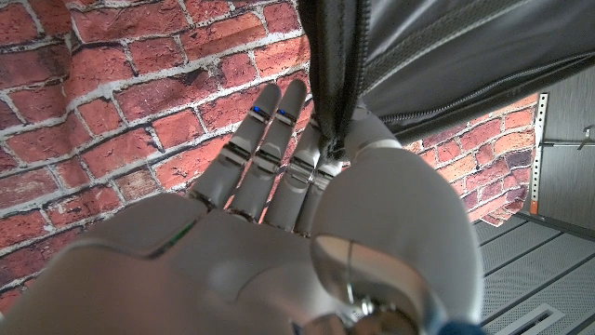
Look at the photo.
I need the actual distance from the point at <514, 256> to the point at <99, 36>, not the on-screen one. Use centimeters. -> 230.7 cm
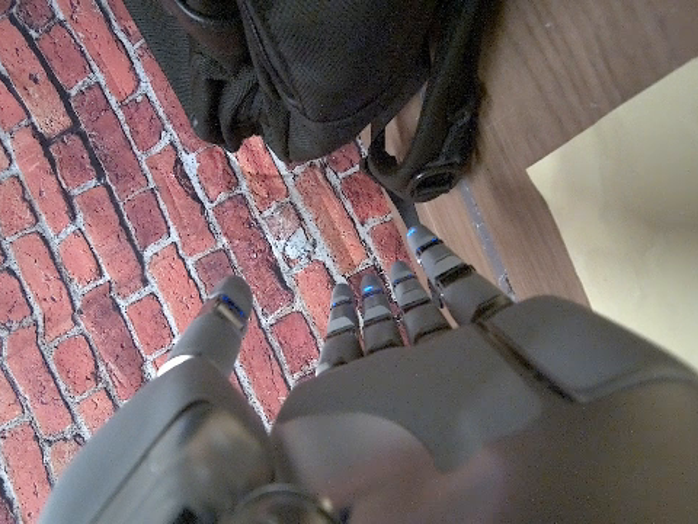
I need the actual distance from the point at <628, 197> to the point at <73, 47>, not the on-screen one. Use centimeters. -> 77.2 cm
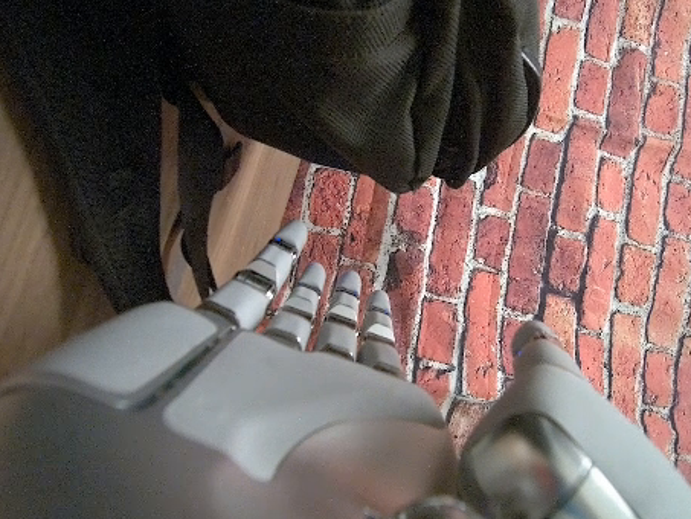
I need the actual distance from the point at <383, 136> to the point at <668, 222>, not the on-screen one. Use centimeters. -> 68.4 cm
